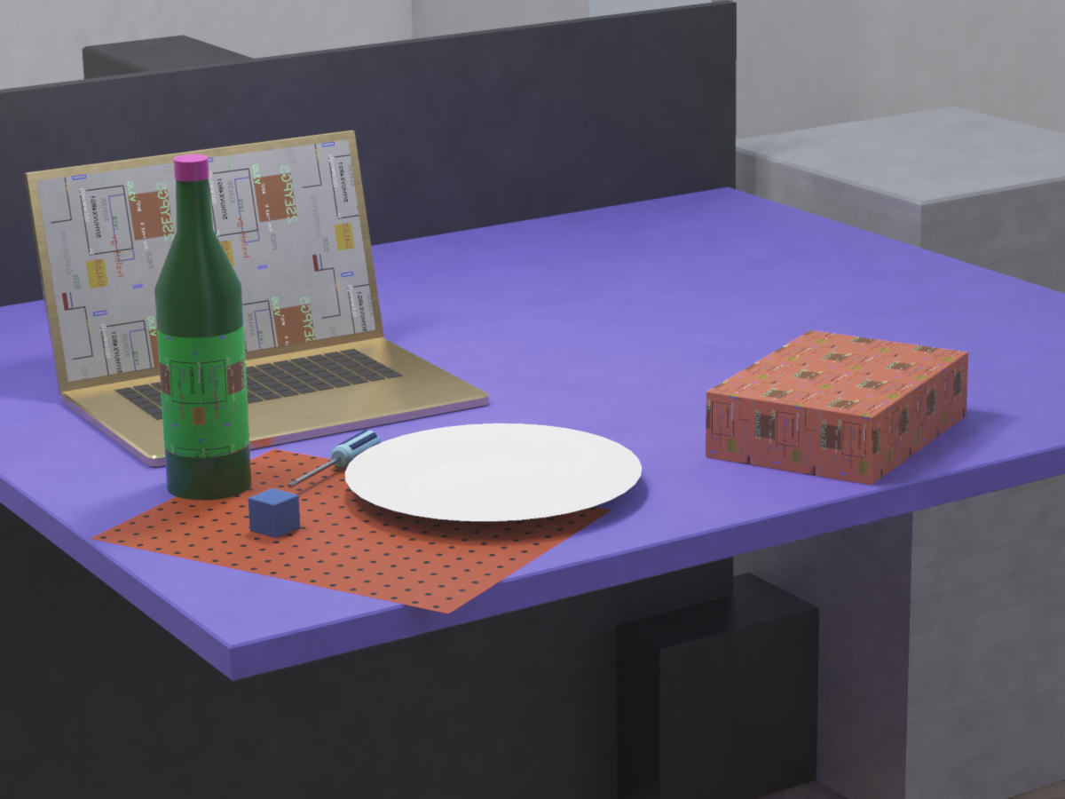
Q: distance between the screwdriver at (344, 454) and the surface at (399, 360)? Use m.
0.31 m.
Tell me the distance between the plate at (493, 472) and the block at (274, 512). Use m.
0.24 m.
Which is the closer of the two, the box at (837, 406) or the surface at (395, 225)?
The box at (837, 406).
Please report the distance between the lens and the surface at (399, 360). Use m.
2.74 m.
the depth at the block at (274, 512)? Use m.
2.28 m.
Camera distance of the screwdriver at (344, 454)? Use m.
2.45 m.
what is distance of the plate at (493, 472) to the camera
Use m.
2.43 m.
